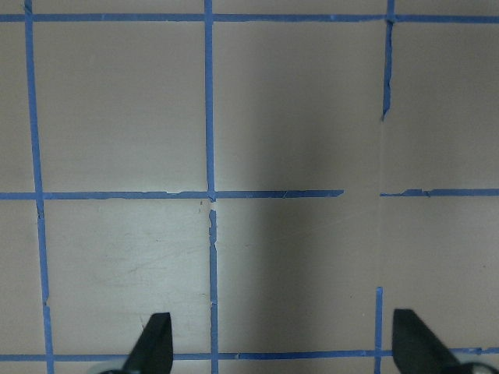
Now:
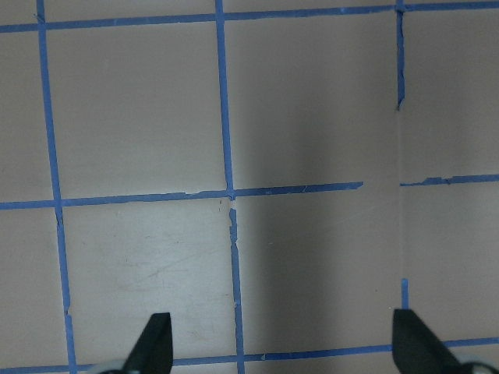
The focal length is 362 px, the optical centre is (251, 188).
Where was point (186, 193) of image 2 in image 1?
[167, 192]
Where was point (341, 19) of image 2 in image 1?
[330, 26]
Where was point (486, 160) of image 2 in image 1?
[467, 175]
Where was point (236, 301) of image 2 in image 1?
[213, 301]
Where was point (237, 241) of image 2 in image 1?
[216, 242]
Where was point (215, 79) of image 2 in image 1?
[201, 80]
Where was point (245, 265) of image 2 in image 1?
[223, 266]
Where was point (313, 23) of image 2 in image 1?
[302, 29]
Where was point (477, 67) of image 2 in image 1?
[464, 81]
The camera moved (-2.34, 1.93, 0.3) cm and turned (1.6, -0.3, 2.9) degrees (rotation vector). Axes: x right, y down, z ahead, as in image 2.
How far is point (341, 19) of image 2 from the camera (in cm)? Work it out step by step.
Same point in image 1: (330, 26)
Lens distortion: small
With the camera's turn undone = (330, 26) rotated by (-1.6, 0.3, -2.9) degrees = (323, 34)
Parallax in x = 323 - 341 = -18 px
Pixels from centre = 323 - 251 = 72 px
Depth = (focal length × move right - pixels from centre × move ahead) / parallax = (362 × (-2.34) - 72 × 0.3) / (-18) = (-847.08 - 21.6) / (-18) = -868.68 / (-18) = 48.3 cm
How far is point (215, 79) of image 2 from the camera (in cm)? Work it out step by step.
Same point in image 1: (201, 80)
Lens distortion: small
With the camera's turn undone = (201, 80) rotated by (-1.6, 0.3, -2.9) degrees = (198, 94)
Parallax in x = 198 - 215 = -17 px
Pixels from centre = 198 - 251 = -53 px
Depth = (focal length × move right - pixels from centre × move ahead) / parallax = (362 × (-2.34) - (-53) × 0.3) / (-17) = (-847.08 - (-15.9)) / (-17) = -831.18 / (-17) = 48.9 cm
